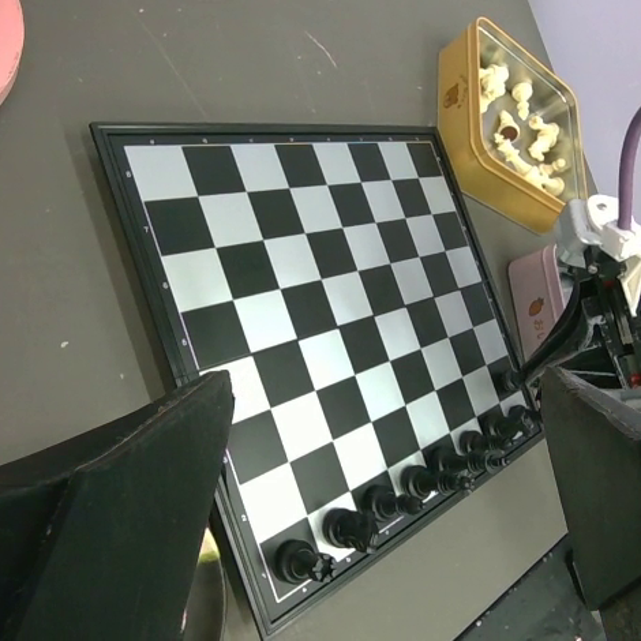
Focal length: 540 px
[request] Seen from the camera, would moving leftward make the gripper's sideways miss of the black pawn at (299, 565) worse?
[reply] no
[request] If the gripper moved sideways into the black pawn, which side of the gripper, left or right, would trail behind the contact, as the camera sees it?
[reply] right
